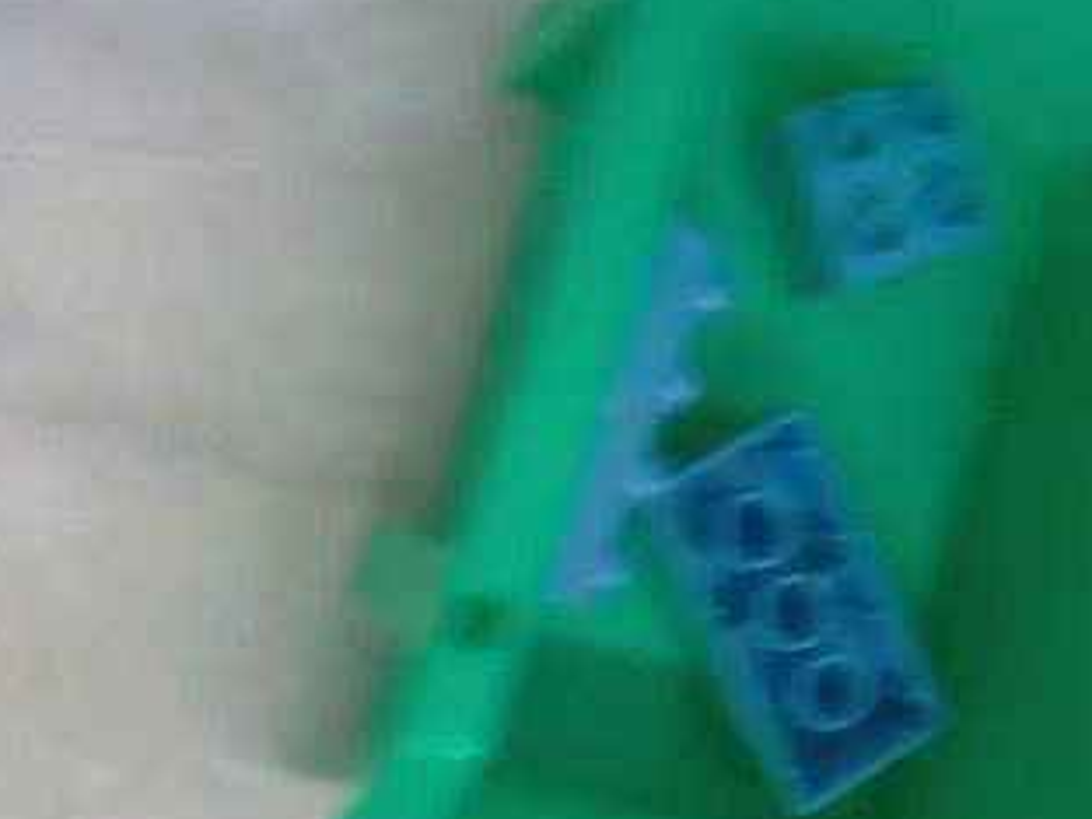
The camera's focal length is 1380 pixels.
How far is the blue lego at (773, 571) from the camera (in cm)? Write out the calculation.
Physical size ~ 6.2 cm
Edge pixels: (717, 453), (870, 772)
Size in the image = sqrt((870 - 717)**2 + (772 - 453)**2) = 354 px
Distance from the camera = focal length * physical size / size in the image = 1380 * 6.2 / 354 = 24.2 cm
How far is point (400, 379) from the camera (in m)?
0.240
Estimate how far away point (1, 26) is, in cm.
21.9
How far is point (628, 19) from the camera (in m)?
0.169
